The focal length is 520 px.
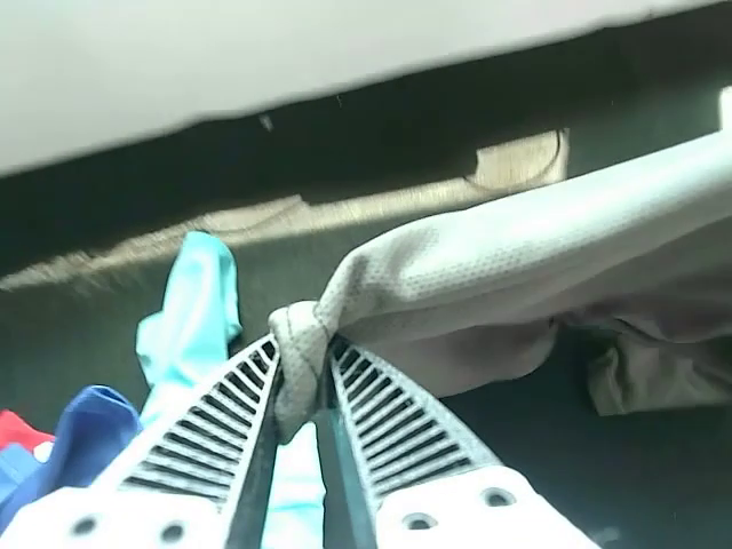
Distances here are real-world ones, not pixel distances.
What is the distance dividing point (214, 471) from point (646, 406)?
12.72 inches

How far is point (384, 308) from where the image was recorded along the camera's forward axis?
127mm

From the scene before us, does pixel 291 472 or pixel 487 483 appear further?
pixel 291 472

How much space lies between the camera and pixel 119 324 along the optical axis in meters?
0.420

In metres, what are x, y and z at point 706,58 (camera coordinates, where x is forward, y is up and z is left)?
(0.458, 0.191, -0.302)

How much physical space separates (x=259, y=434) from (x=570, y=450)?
11.75 inches

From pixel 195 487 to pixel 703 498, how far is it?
34.9 cm

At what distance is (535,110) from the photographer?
18.10 inches

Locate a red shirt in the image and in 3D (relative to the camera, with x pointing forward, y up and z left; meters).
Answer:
(14,432), at (0.346, -0.106, 0.236)

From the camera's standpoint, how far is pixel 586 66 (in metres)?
0.472

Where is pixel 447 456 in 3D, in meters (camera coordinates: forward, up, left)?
(0.088, -0.031, -0.014)

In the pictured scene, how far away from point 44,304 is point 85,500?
1.417ft

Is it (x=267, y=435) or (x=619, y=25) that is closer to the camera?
(x=267, y=435)

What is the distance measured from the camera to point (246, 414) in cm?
10.0

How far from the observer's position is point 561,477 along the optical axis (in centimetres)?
33.3

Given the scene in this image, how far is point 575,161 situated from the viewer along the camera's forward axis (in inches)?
16.99

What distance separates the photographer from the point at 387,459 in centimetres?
8.9

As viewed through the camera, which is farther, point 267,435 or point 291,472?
point 291,472

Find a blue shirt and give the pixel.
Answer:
(80, 429)
